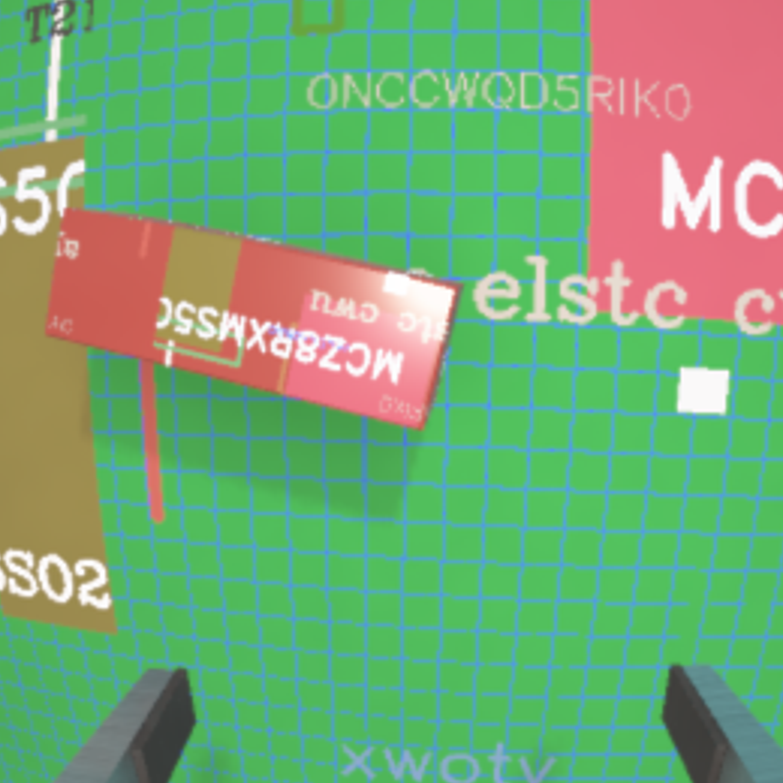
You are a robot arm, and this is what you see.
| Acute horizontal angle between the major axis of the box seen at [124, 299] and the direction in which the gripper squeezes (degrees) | 14 |
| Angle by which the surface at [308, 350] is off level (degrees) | 0 |
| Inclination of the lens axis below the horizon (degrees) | 77 |
